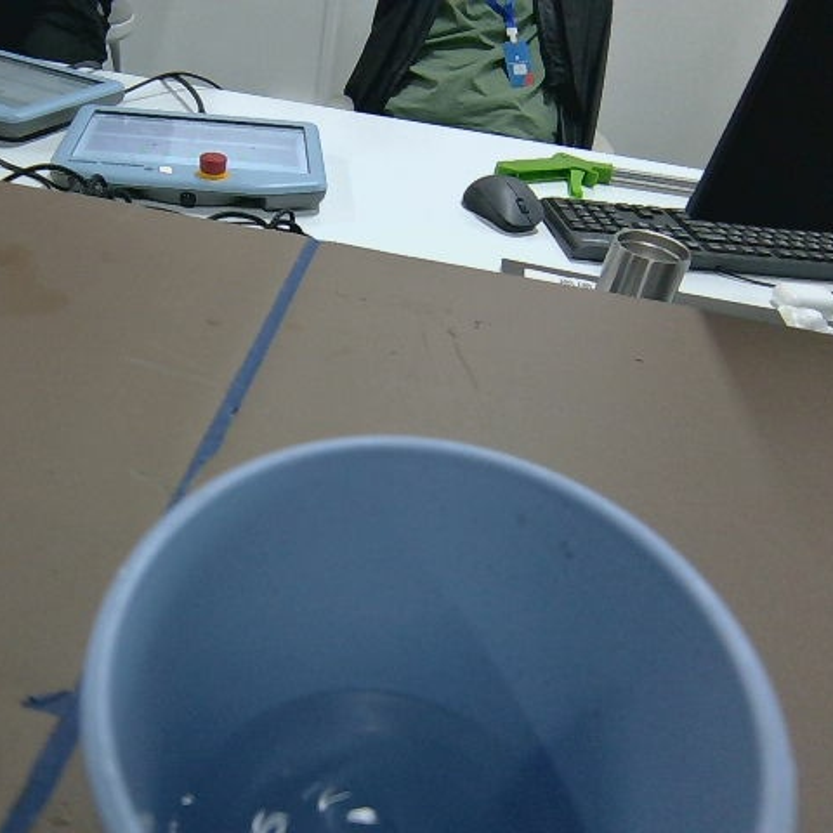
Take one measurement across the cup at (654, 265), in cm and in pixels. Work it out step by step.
Actual size: about 5.5 cm
Edges: (606, 256), (684, 272)
Size in the image = sqrt((684 - 606)^2 + (272 - 256)^2) = 80 px
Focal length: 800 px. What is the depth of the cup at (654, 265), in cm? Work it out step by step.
Distance from the camera = focal length * actual size / size in the image = 800 * 5.5 / 80 = 55.0 cm
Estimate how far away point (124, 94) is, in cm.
107.8
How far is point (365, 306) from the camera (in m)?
0.513
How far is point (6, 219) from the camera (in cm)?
56.0
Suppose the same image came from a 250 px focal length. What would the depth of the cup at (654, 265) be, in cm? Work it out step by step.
Distance from the camera = focal length * actual size / size in the image = 250 * 5.5 / 80 = 17.2 cm
